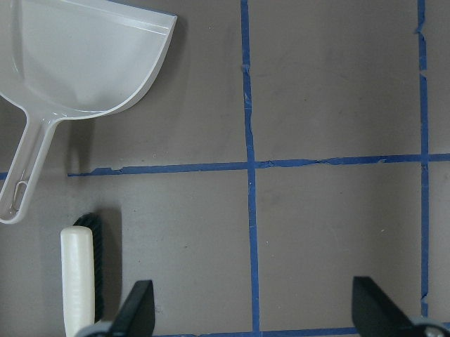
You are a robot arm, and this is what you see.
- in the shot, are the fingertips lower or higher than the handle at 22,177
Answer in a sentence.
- The fingertips are lower in the shot.
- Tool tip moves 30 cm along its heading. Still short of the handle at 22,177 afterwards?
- No.
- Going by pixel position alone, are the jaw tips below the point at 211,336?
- No.
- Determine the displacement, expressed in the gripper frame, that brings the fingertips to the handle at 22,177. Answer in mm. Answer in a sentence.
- The fingertips will meet the handle at 22,177 after a gripper-frame move of 242 mm left, 25 mm up and 211 mm forward.
